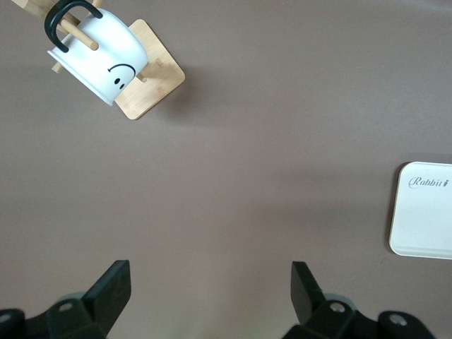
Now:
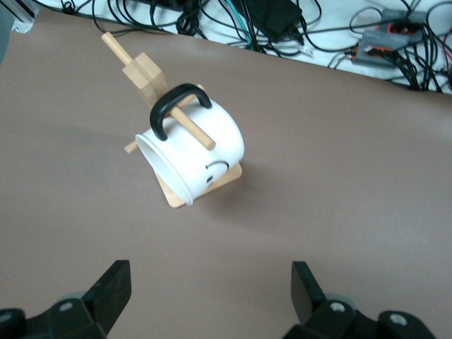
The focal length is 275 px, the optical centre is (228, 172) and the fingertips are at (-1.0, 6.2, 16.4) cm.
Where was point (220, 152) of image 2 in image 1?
[122, 55]
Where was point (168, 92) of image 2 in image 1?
[53, 7]
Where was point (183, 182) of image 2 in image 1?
[94, 88]
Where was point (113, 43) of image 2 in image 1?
out of view
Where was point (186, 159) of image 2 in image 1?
[89, 64]
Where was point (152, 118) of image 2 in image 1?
[47, 33]
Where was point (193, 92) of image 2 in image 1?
[76, 3]
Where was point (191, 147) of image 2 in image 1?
[90, 54]
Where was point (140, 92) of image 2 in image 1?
[26, 12]
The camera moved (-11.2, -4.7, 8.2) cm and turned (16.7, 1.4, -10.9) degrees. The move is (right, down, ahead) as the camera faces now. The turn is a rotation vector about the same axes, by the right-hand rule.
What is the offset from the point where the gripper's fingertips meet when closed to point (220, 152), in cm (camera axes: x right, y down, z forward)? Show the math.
In image 1: (122, 55)
Lens distortion: small
With the camera's turn undone = (122, 55) rotated by (-16.7, -1.4, 10.9) degrees = (138, 124)
Shift in x = 138 − 220 = -82 px
Pixels from centre = 138 − 228 = -90 px
Depth = (focal length × move right − pixels from centre × move ahead) / shift = (275 × (-11.2) − (-90) × 8.2) / (-82) = (-3080 − (-738)) / (-82) = -2342 / (-82) = 28.6 cm
Right of the camera = (x − centre x) × depth / focal length = (220 − 228) × 28.6 / 275 = -0.8 cm
Down from the camera = (y − centre y) × depth / focal length = (152 − 172) × 28.6 / 275 = -2.1 cm
Offset = (right, down, depth) − fingertips = (-0.8, -2.1, 28.6) − (-1.0, 6.2, 16.4) = (0.2, -8.3, 12.2) cm
Between the fingers? no
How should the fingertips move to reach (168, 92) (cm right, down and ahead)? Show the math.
In image 1: (53, 7)
Lens distortion: small
With the camera's turn undone = (53, 7) rotated by (-16.7, -1.4, 10.9) degrees = (90, 74)
Shift in x = 90 − 168 = -78 px
Pixels from centre = 90 − 228 = -138 px
Depth = (focal length × move right − pixels from centre × move ahead) / shift = (275 × (-11.2) − (-138) × 8.2) / (-78) = (-3080 − (-1131.6)) / (-78) = -1948.4 / (-78) = 25.0 cm
Right of the camera = (x − centre x) × depth / focal length = (168 − 228) × 25.0 / 275 = -5.5 cm
Down from the camera = (y − centre y) × depth / focal length = (92 − 172) × 25.0 / 275 = -7.3 cm
Offset = (right, down, depth) − fingertips = (-5.5, -7.3, 25.0) − (-1.0, 6.2, 16.4) = (-4.5, -13.5, 8.6) cm
Between the fingers? no
